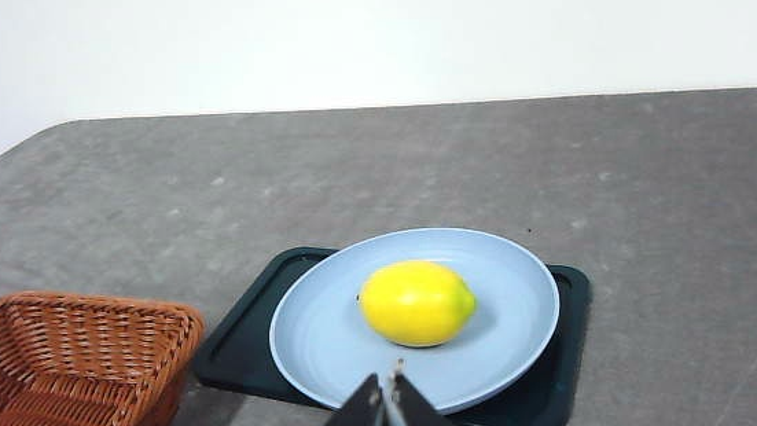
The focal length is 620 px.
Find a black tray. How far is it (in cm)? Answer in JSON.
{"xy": [540, 403], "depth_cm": 36.8}
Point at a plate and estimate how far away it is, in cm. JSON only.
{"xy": [514, 292], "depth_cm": 44.0}
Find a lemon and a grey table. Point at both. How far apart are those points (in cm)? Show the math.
Lemon: pixel (416, 304), depth: about 38.4 cm
Grey table: pixel (705, 216), depth: about 49.7 cm
Difference in the image plane: about 24.4 cm
Depth difference = 49.7 - 38.4 = 11.3 cm
Straight-line distance = sqrt(difference in the image plane^2 + depth difference^2) = sqrt(24.4^2 + 11.3^2) = 26.9 cm
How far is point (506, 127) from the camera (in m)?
0.694
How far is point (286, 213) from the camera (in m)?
0.623
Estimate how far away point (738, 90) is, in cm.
66.5
